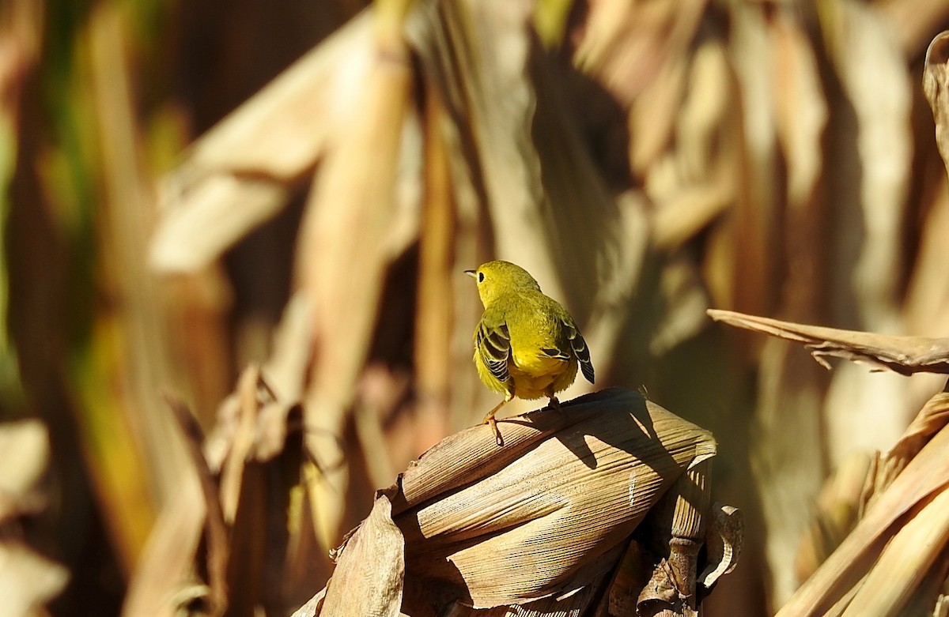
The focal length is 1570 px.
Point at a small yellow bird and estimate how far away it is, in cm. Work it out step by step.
Pixel: (523, 338)
Endpoints: (497, 261), (554, 407)
Span in pixels = sqrt((554 - 497)^2 + (407 - 261)^2) = 157 px
Physical span ≈ 9.1 cm
Depth = focal length * physical span / span in pixels = 1570 * 9.1 / 157 = 91.0 cm
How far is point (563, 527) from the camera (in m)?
0.71
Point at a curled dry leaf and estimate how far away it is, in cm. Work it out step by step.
Pixel: (258, 153)
Endpoints: (153, 267), (370, 20)
Span in pixels = sqrt((370 - 153)^2 + (267 - 20)^2) = 329 px
Physical span ≈ 25.7 cm
Depth = focal length * physical span / span in pixels = 1570 * 25.7 / 329 = 122.6 cm
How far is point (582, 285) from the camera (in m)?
1.05
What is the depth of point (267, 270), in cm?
141.8
